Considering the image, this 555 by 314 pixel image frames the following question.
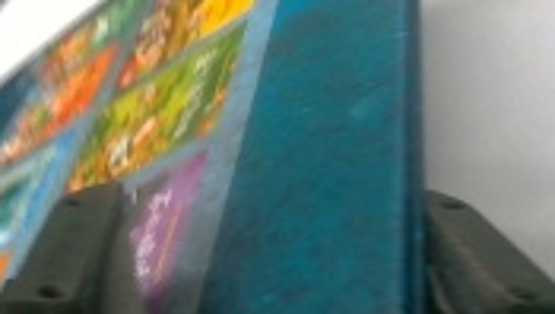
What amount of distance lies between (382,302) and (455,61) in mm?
174

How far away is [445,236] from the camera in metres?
0.083

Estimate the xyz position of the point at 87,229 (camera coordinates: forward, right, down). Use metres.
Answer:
(0.085, -0.024, 0.009)

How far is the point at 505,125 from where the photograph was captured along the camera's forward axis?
208mm

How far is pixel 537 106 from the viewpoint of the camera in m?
0.208

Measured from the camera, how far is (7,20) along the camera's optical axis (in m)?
0.511

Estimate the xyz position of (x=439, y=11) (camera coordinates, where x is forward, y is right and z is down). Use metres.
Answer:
(0.260, 0.057, -0.052)

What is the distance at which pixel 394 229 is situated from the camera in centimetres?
8.3

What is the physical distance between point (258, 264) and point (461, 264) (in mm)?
27

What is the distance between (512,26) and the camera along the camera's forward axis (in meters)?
0.236

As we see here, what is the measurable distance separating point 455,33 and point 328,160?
0.164 meters

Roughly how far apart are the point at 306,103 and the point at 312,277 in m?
0.043

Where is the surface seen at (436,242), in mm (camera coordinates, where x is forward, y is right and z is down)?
(84, 18, 10)

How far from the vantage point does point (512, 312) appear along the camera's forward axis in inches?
2.68

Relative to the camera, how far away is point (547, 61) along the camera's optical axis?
0.218m

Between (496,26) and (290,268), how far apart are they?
0.177m

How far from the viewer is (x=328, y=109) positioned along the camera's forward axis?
110 millimetres
